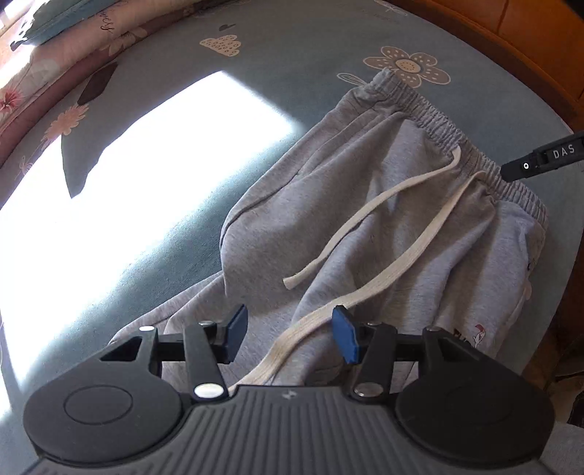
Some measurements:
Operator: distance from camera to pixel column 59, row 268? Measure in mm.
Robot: Close to 279 mm.
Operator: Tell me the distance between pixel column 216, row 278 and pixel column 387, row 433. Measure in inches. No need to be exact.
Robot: 9 in
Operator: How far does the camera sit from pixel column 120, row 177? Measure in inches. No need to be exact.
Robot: Somewhere near 13 in.
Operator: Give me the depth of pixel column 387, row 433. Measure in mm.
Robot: The depth is 46 mm.
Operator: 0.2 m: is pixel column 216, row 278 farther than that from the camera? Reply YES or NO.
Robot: YES
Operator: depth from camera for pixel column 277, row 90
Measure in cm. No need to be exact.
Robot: Estimated at 36 cm.
